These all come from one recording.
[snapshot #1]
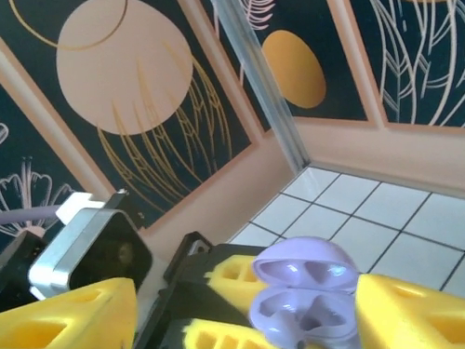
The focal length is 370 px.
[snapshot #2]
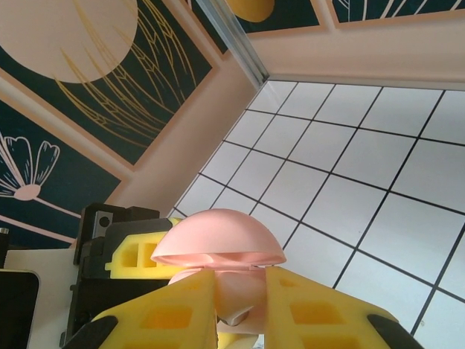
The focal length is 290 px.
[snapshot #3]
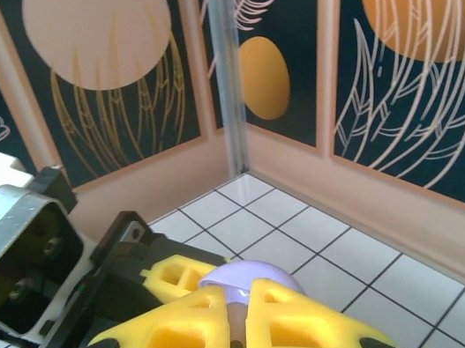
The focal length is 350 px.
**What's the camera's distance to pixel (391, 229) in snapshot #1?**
23.8 in

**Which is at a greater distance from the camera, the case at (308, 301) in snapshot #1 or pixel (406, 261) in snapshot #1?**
pixel (406, 261) in snapshot #1

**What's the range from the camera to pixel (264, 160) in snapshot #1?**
35.0 in

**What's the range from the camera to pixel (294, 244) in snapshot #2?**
18.4 in

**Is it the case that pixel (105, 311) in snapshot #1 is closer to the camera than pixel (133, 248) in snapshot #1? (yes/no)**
yes

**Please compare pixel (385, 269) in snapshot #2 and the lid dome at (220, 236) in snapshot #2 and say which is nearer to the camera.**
the lid dome at (220, 236) in snapshot #2

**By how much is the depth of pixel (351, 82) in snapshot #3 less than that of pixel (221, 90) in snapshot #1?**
8.6 in

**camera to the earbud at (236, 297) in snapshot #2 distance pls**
3.3 in

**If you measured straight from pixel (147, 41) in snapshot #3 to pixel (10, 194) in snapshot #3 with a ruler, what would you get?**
24.2 in

